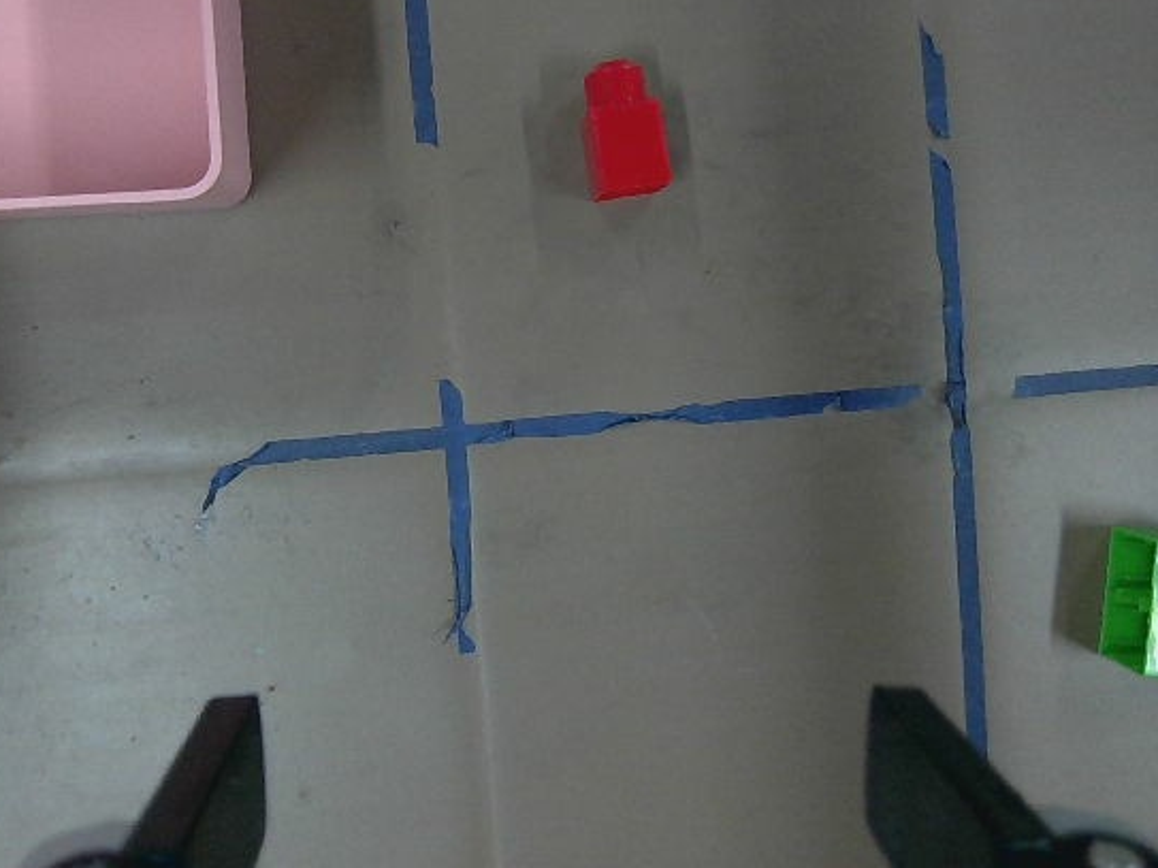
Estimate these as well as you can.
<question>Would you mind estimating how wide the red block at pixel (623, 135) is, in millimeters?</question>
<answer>Something like 35 millimeters.</answer>
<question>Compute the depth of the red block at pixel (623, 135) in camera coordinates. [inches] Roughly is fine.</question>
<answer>17 inches.</answer>
